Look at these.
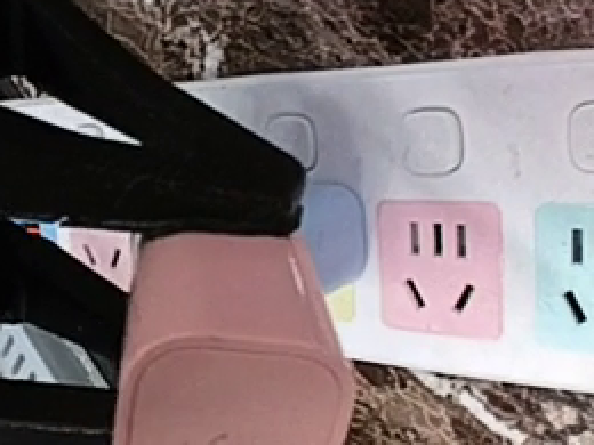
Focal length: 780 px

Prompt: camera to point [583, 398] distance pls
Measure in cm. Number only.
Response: 20.5

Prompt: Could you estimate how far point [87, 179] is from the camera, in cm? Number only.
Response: 10.2

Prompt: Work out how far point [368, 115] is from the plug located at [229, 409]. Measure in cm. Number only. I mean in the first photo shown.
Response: 11.8

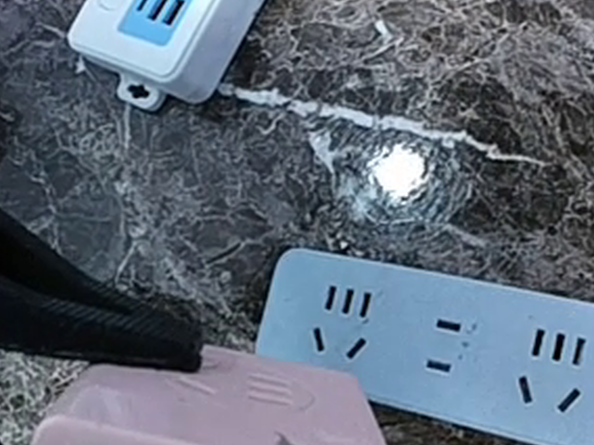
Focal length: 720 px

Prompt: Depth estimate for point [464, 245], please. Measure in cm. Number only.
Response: 24.9

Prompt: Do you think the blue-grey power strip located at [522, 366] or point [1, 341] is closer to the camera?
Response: point [1, 341]

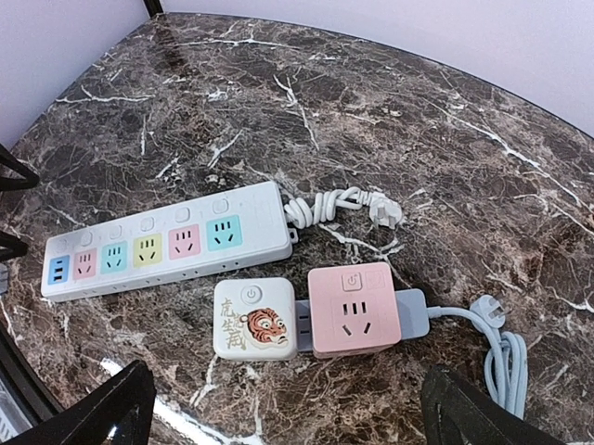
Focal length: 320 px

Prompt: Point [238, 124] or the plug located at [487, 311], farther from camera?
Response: point [238, 124]

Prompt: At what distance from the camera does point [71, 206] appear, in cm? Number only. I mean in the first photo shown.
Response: 10.3

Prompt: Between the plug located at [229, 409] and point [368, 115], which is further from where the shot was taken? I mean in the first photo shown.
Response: point [368, 115]

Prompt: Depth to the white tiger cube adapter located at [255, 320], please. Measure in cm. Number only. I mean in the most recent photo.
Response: 20.7

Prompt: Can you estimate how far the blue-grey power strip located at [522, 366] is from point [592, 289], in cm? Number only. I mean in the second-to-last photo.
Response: 4.4

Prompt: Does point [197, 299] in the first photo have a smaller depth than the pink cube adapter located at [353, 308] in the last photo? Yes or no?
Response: yes

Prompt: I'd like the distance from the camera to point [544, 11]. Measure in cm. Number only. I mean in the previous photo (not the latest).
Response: 25.7

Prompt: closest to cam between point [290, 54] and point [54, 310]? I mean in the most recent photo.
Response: point [54, 310]

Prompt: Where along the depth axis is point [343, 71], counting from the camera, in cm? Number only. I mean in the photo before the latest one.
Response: 28.9

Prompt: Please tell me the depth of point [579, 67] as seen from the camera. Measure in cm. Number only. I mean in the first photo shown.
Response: 16.1

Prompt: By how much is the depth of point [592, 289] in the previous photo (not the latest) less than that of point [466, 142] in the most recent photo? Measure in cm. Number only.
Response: 14.4

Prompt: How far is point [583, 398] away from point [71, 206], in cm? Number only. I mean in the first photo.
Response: 15.8

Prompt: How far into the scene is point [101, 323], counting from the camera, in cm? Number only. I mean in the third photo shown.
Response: 30.0

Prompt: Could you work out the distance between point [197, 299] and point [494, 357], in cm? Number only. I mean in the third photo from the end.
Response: 11.5

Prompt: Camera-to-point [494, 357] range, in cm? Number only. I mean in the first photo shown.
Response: 18.6

